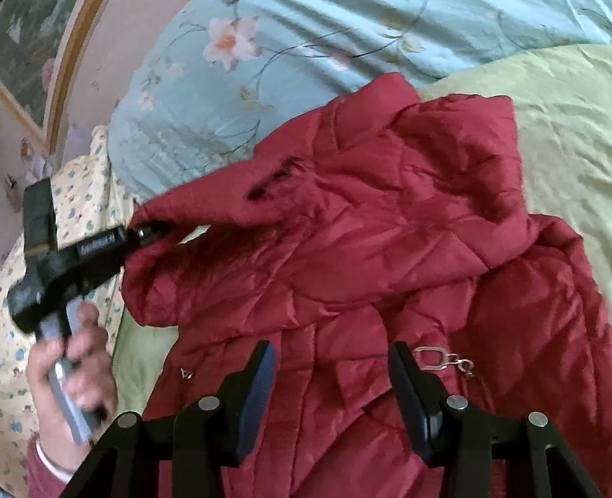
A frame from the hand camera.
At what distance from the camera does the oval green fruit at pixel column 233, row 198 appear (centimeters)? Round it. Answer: can't see any oval green fruit
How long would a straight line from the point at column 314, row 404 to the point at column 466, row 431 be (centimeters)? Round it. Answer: about 15 cm
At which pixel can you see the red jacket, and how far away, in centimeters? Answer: column 369, row 250, 20 cm
